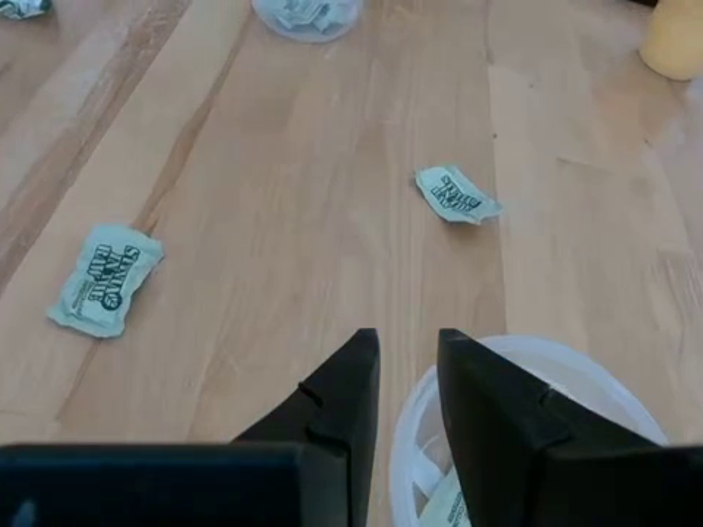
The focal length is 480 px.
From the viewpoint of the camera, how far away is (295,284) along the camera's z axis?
237 millimetres

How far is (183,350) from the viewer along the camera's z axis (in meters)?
0.21

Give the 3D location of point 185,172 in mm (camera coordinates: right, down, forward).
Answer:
(-92, -50, 263)

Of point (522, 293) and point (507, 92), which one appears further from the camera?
point (507, 92)

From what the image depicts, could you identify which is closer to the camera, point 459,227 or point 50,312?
point 50,312

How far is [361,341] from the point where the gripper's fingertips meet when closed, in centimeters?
1.6

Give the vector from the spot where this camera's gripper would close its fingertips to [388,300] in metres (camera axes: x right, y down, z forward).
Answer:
(0.006, 0.000, 0.133)

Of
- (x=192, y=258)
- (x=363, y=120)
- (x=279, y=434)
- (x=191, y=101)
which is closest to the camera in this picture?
(x=279, y=434)

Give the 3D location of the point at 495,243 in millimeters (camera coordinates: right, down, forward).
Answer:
(85, -12, 279)

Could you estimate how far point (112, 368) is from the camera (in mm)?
198

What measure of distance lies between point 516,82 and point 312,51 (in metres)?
0.16

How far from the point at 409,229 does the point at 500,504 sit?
209mm

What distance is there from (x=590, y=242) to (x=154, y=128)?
0.898 feet

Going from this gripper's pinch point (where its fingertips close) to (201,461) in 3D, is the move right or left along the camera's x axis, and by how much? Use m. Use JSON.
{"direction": "left", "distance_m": 0.024}

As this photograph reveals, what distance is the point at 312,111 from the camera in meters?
0.31

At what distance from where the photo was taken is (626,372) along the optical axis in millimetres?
246

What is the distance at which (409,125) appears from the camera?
0.32m

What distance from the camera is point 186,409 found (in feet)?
0.64

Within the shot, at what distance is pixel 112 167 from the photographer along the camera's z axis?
0.26 meters

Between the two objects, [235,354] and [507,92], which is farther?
[507,92]

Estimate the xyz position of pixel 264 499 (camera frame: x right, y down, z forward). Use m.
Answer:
(-0.007, 0.018, 0.036)

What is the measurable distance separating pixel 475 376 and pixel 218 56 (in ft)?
1.03

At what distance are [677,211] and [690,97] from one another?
6.65 inches

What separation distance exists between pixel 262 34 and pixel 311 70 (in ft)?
0.17

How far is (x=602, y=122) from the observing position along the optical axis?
373 mm

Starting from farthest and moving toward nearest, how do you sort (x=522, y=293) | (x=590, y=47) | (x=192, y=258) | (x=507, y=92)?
1. (x=590, y=47)
2. (x=507, y=92)
3. (x=522, y=293)
4. (x=192, y=258)

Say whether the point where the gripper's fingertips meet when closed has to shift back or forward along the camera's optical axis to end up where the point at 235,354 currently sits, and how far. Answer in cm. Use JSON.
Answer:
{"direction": "forward", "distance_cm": 10.2}
